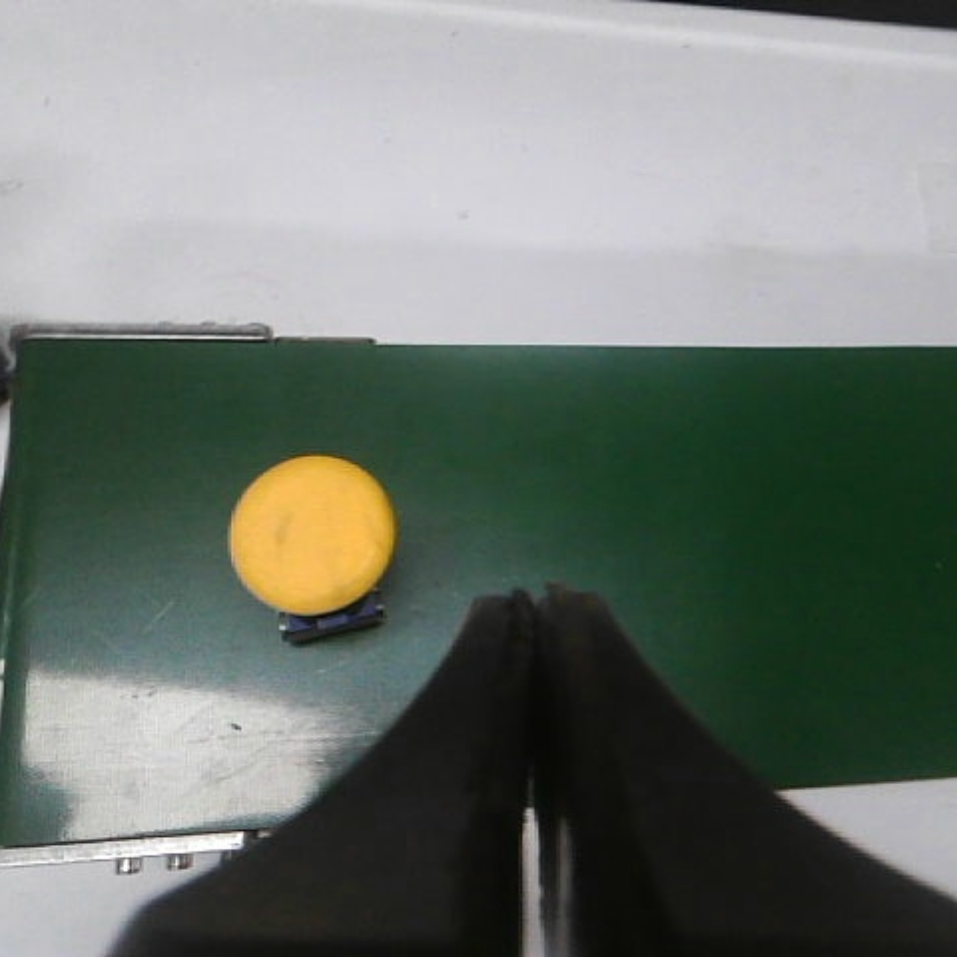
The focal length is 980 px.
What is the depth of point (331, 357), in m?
0.318
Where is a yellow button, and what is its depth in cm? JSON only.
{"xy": [316, 523], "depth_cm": 26.1}
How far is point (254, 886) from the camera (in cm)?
6.2
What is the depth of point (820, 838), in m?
0.069
